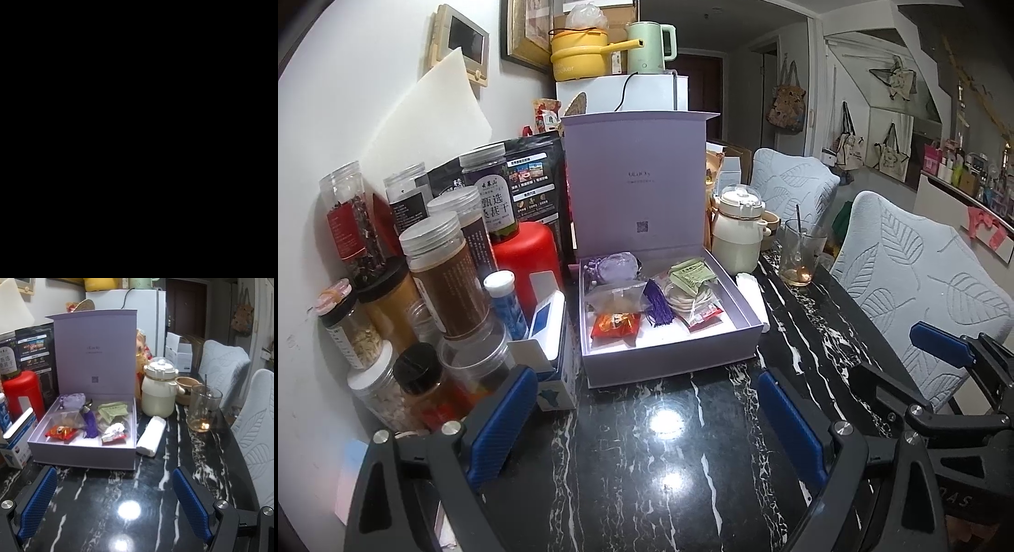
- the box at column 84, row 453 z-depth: 12 in
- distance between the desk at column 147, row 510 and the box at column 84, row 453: 6 in
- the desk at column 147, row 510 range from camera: 10 in
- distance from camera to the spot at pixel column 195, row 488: 3 in
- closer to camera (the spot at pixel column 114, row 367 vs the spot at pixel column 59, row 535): the spot at pixel column 59, row 535
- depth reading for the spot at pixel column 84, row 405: 17 in
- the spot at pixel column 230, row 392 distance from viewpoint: 23 in
